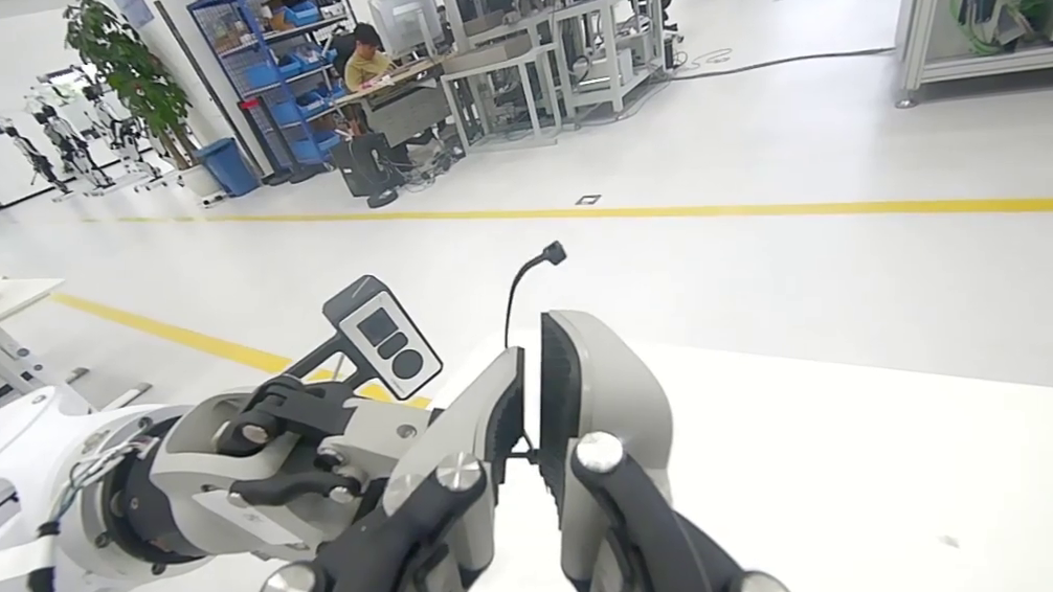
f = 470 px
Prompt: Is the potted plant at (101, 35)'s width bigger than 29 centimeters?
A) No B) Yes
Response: B

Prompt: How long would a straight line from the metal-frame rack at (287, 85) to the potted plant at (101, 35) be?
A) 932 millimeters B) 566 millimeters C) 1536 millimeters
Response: C

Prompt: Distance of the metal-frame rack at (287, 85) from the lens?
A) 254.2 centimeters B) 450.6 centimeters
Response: B

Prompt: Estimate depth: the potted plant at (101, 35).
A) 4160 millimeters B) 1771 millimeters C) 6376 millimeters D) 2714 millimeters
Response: A

